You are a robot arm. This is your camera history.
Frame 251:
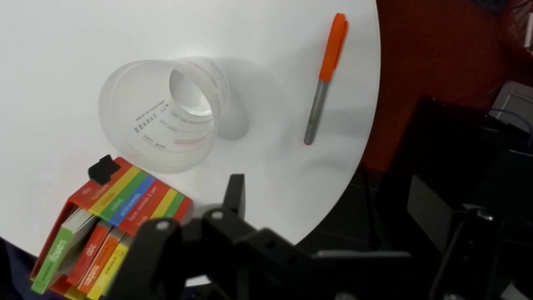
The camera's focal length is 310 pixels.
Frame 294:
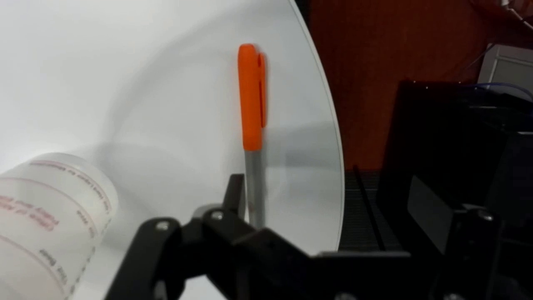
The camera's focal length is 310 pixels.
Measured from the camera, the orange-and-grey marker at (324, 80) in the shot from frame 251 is 319 mm away.
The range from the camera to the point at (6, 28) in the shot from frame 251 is 331 mm.
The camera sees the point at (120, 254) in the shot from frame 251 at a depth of 325 mm.
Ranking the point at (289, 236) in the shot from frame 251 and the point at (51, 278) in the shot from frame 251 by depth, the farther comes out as the point at (289, 236) in the shot from frame 251.
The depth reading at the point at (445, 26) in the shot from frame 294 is 912 mm.
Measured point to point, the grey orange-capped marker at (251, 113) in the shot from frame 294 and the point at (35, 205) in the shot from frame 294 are 122 mm apart.
